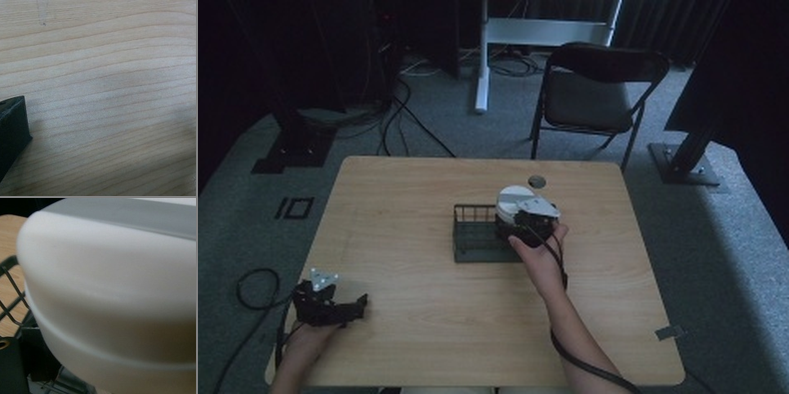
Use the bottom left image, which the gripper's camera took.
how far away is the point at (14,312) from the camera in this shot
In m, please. About 0.262 m.
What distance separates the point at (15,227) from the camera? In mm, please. Somewhere near 455 mm.
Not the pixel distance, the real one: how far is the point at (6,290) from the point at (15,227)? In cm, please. Around 22.9 cm.
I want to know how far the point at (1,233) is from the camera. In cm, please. Somewhere near 43.7 cm.
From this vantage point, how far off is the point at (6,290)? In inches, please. 11.7 in, roughly.
